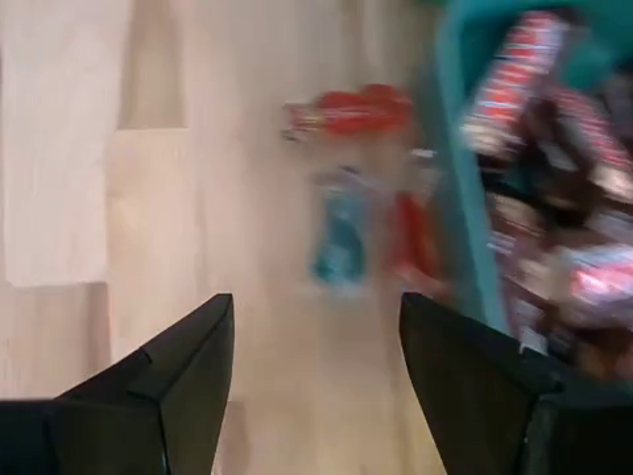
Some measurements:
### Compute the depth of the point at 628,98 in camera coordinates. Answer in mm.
211

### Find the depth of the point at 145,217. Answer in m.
0.19

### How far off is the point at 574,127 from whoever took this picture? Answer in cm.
20

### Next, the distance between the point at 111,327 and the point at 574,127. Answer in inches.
9

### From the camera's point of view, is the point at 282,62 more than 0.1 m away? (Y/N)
Y

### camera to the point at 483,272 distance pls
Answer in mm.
170

